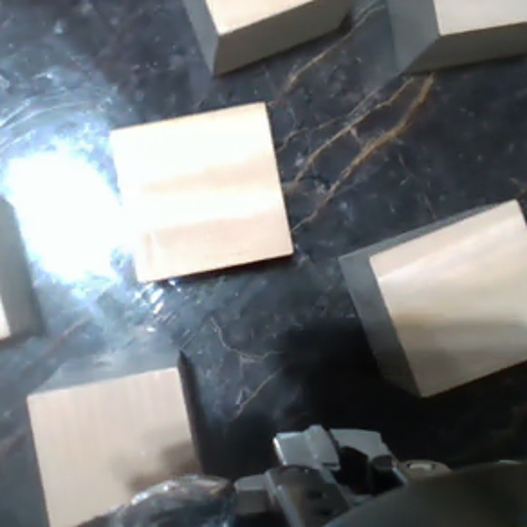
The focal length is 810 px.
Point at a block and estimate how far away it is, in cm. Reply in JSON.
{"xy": [453, 300], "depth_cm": 30.9}
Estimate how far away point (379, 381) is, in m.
0.367
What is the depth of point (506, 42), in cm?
33.7
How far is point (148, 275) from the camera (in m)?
0.307
